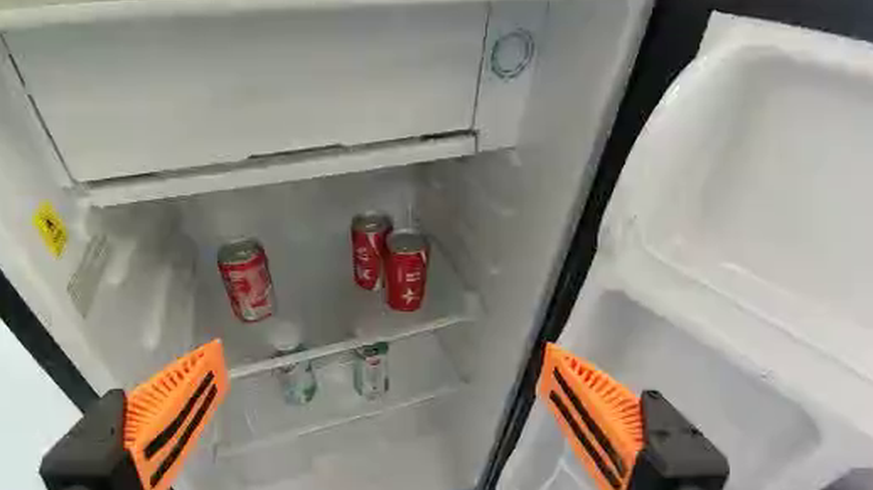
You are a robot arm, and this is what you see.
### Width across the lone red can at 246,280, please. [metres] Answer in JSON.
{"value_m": 0.059}

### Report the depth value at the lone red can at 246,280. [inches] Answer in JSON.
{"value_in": 19.5}

